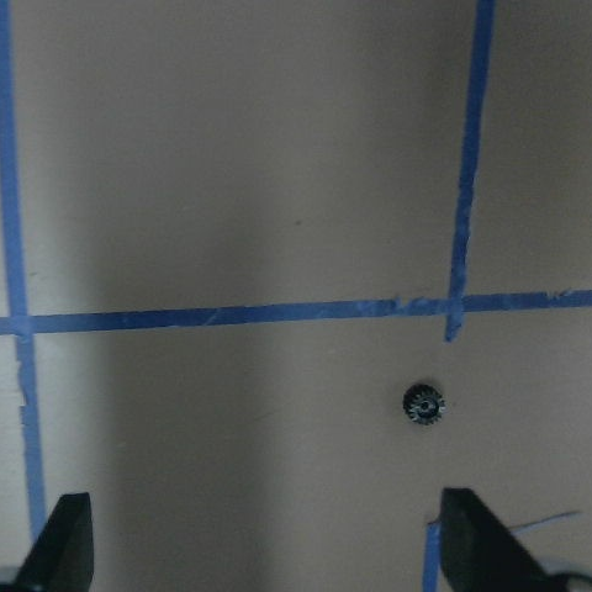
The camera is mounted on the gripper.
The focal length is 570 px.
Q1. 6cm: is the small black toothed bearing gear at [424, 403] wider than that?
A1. No

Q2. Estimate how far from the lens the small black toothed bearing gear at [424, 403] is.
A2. 33.7cm

